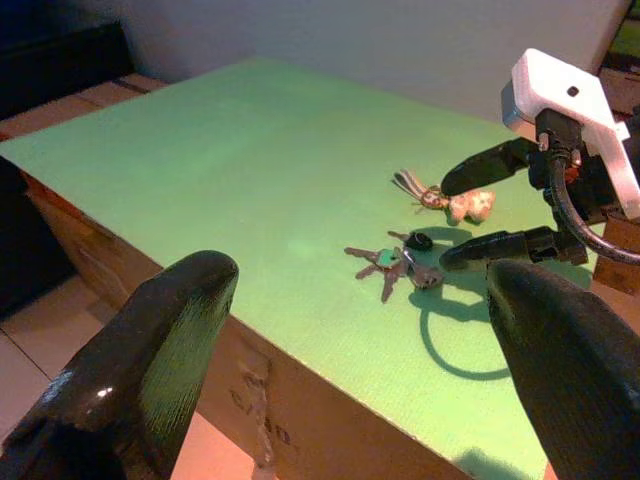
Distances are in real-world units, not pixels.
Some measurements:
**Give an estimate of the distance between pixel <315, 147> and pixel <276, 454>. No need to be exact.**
About 44 cm.

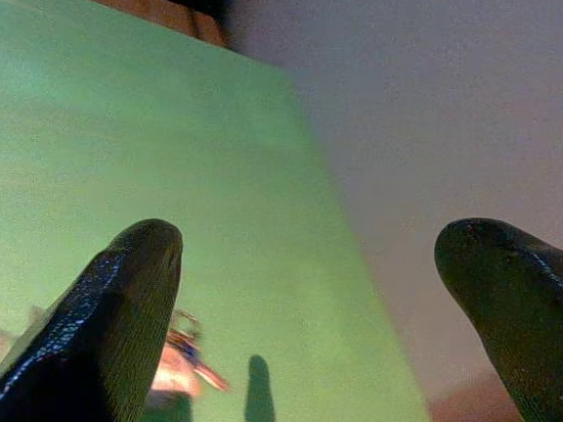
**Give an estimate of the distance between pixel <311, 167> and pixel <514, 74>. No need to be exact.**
About 23 cm.

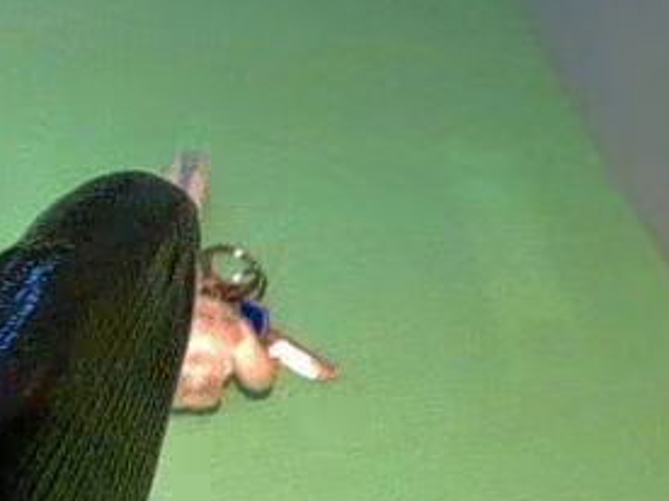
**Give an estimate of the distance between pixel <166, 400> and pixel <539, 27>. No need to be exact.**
About 44 cm.

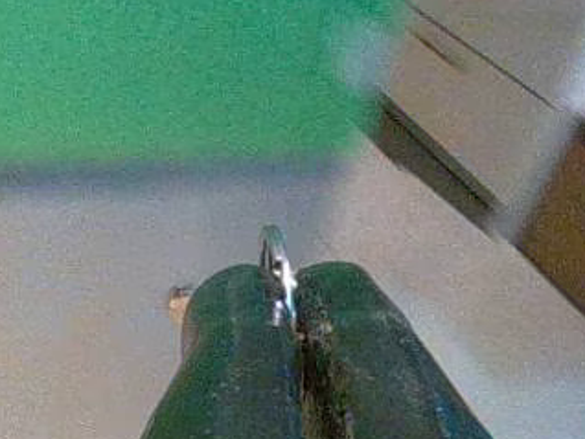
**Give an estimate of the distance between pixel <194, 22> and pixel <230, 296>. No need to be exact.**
About 41 cm.

